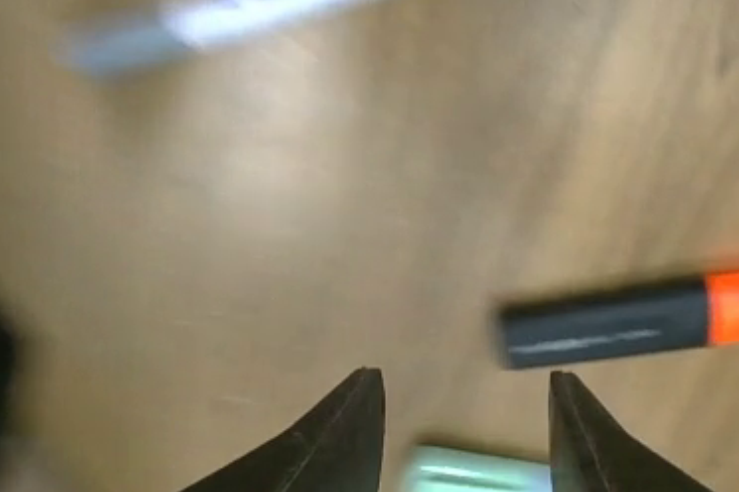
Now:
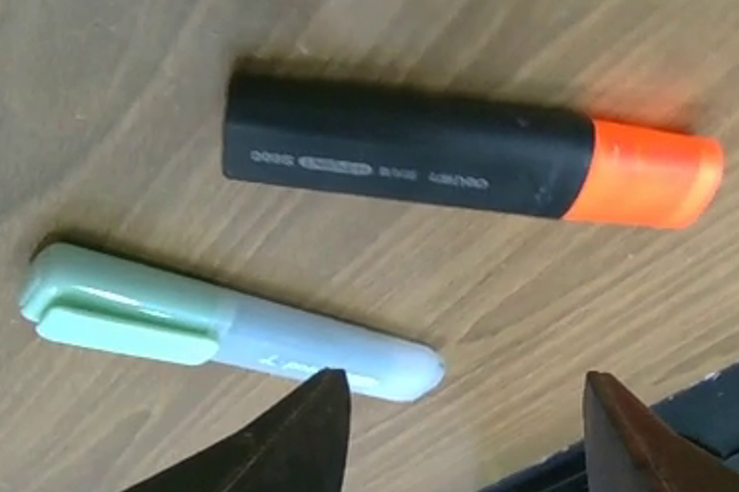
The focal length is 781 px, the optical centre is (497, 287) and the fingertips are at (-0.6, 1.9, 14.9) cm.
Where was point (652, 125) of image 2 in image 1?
out of view
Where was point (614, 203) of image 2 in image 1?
out of view
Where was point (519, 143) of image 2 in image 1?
[663, 303]
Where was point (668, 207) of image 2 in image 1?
out of view
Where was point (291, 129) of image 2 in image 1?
[534, 331]
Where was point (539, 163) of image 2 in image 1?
[681, 312]
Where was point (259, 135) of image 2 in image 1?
[518, 339]
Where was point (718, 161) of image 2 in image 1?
out of view
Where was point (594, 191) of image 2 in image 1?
[723, 319]
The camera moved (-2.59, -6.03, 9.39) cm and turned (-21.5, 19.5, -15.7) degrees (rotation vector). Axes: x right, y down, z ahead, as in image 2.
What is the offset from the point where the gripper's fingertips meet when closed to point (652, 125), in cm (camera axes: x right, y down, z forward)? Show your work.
In image 1: out of view, so can't triangulate
Depth by eye ≈ 17.8 cm
Right of the camera = (x − centre x) × depth / focal length = (652 − 497) × 17.8 / 781 = 3.5 cm
Down from the camera = (y − centre y) × depth / focal length = (125 − 287) × 17.8 / 781 = -3.7 cm
Offset = (right, down, depth) − fingertips = (3.5, -3.7, 17.8) − (-0.6, 1.9, 14.9) = (4.1, -5.6, 2.9) cm
Would closing now pinch that exact spot? no
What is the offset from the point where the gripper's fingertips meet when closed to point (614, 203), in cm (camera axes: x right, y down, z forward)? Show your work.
In image 1: out of view, so can't triangulate
Depth by eye ≈ 17.2 cm
Right of the camera = (x − centre x) × depth / focal length = (614 − 497) × 17.2 / 781 = 2.6 cm
Down from the camera = (y − centre y) × depth / focal length = (203 − 287) × 17.2 / 781 = -1.8 cm
Offset = (right, down, depth) − fingertips = (2.6, -1.8, 17.2) − (-0.6, 1.9, 14.9) = (3.2, -3.7, 2.3) cm
Would closing now pinch that exact spot? no
